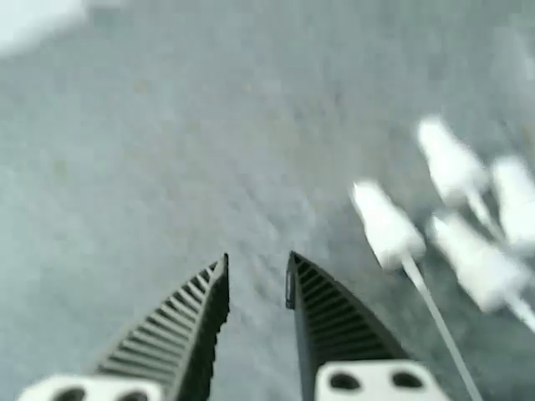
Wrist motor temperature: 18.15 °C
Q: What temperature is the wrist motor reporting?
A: 18.15 °C
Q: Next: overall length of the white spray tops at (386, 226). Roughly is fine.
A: 4 cm.
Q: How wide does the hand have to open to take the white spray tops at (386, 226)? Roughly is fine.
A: 2 cm.
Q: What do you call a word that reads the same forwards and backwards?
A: A palindrome
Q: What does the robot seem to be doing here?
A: It seems to be moving its open gripper near some small objects, perhaps to pick one up.
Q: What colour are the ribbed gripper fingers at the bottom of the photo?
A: Black or dark grey
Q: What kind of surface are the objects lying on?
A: They are lying on a flat, greyish surface with a slightly mottled look.
